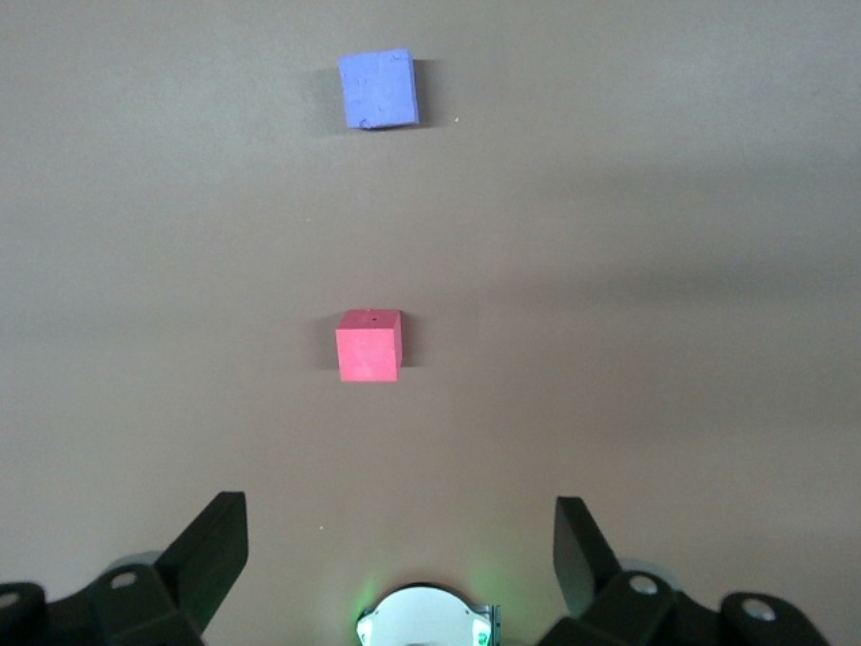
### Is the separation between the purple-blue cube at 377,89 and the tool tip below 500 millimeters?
Yes

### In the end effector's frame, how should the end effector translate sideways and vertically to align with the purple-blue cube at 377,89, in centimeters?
Left 4.0 centimeters, up 24.5 centimeters

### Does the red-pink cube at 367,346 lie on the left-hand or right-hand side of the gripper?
Left

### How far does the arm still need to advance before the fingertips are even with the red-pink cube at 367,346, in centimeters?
37.6 centimeters

